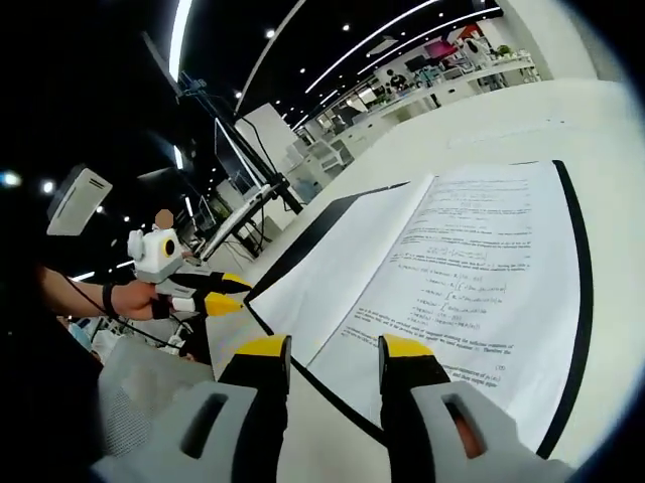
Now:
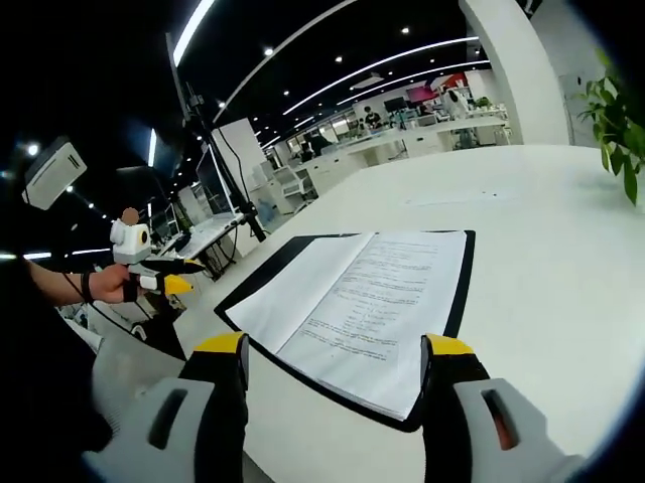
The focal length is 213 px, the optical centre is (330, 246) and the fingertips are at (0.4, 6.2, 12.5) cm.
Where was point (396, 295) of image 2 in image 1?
[492, 257]
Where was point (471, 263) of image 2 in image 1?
[576, 200]
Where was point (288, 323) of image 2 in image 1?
[326, 316]
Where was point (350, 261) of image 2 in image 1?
[408, 215]
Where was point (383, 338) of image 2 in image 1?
[486, 341]
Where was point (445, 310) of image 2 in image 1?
[574, 277]
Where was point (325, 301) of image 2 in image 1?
[378, 277]
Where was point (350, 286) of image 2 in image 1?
[416, 249]
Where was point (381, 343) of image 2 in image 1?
[484, 350]
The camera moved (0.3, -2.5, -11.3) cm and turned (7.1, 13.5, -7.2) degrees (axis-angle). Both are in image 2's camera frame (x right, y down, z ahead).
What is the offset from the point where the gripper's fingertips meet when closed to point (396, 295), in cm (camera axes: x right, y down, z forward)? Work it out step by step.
Match in image 1: (492, 257)
Lens distortion: too large to triangulate
Estimated depth ≈ 26.5 cm
Right of the camera ≈ 8.6 cm
Down from the camera ≈ 6.5 cm
Offset = (right, down, depth) − fingertips = (8.6, 6.5, 26.5) − (0.4, 6.2, 12.5) = (8.2, 0.3, 14.0) cm
Between the fingers? no
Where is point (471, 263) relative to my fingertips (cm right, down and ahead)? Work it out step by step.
Match in image 1: (576, 200)
Lens distortion: too large to triangulate
Estimated depth ≈ 25.4 cm
Right of the camera ≈ 19.9 cm
Down from the camera ≈ 2.4 cm
Offset = (right, down, depth) − fingertips = (19.9, 2.4, 25.4) − (0.4, 6.2, 12.5) = (19.5, -3.8, 12.9) cm
Between the fingers? no
